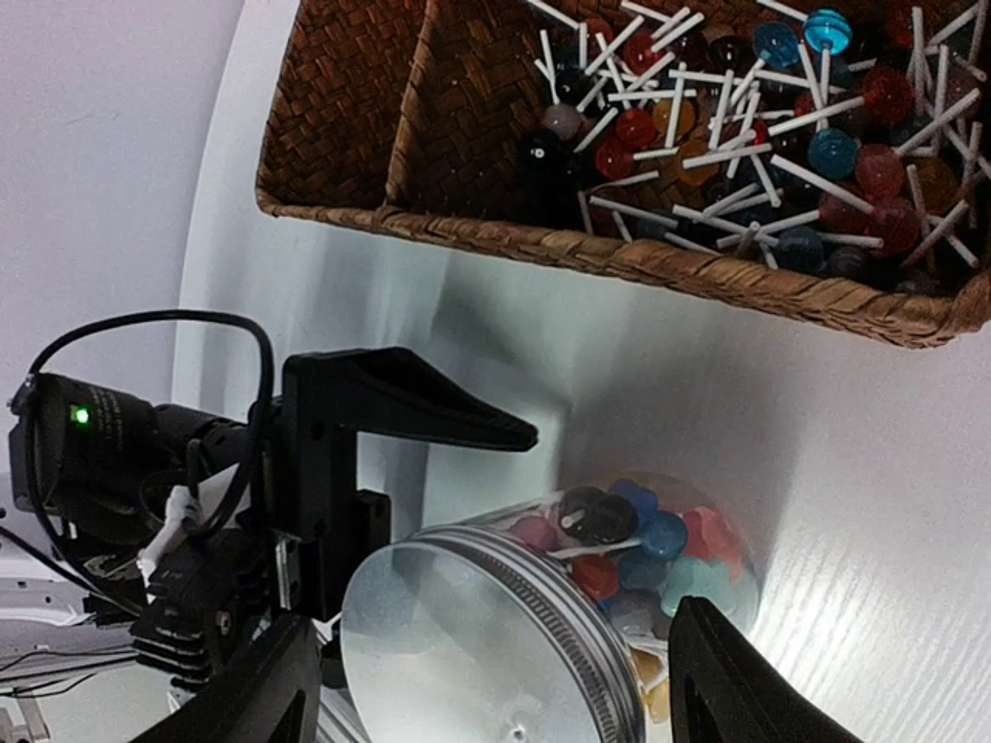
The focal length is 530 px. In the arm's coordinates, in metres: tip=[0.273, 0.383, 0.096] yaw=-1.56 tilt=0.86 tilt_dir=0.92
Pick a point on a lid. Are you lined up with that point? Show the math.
Lid: at (473, 643)
Where the gripper would land, going straight down: (597, 580)
Gap right in the image ≈ -0.004 m
Gap up in the image ≈ -0.002 m
Image right, in the arm's axes = (cos(yaw), sin(yaw)) = (cos(-1.56), sin(-1.56)) = (0.011, -1.000)
Image up, in the arm's axes = (-sin(yaw), cos(yaw)) = (1.000, 0.011)
Move = gap right * image right + gap up * image up = -0.004 * (0.011, -1.000) + (-0.002) * (1.000, 0.011) = (-0.002, 0.004) m
New position = tip + move = (0.273, 0.383) + (-0.002, 0.004) = (0.271, 0.387) m
Distance to move = sqrt((-0.002)^2 + 0.004^2) = 0.004 m
Lined up (within 0.02 m)? 0.004 < 0.02, so yes
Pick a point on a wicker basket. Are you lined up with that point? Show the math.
Wicker basket: at (408, 99)
Where the gripper would land, going straight down: (597, 580)
Gap right in the image ≈ -0.042 m
Gap up in the image ≈ 0.131 m
Image right, in the arm's axes = (cos(yaw), sin(yaw)) = (cos(-1.56), sin(-1.56)) = (0.011, -1.000)
Image up, in the arm's axes = (-sin(yaw), cos(yaw)) = (1.000, 0.011)
Move = gap right * image right + gap up * image up = -0.042 * (0.011, -1.000) + 0.131 * (1.000, 0.011) = (0.131, 0.043) m
New position = tip + move = (0.273, 0.383) + (0.131, 0.043) = (0.404, 0.426) m
Distance to move = sqrt(0.131^2 + 0.043^2) = 0.138 m
Lined up (within 0.02 m)? 0.138 >= 0.02, so no
